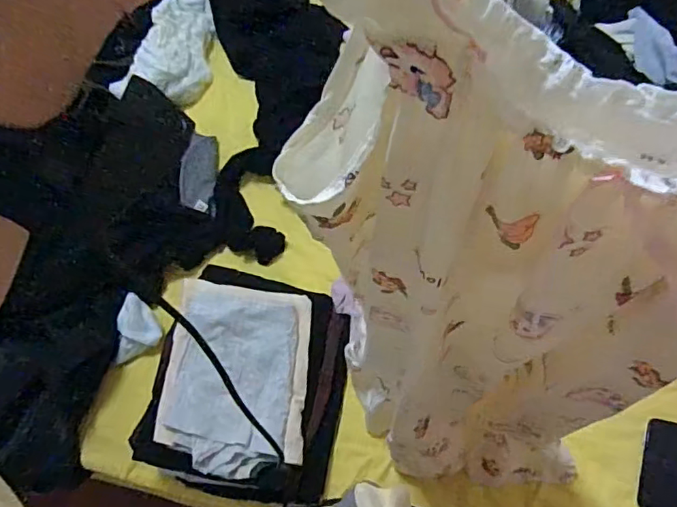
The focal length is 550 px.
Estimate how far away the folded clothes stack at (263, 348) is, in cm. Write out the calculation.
Edges: (270, 279), (221, 498)
True span ≈ 36.5 cm
Apparent span = √((270 − 221)² + (498 − 279)²) = 224 px
Distance from the camera = focal length × true span ÷ apparent span = 550 × 36.5 ÷ 224 = 89.6 cm
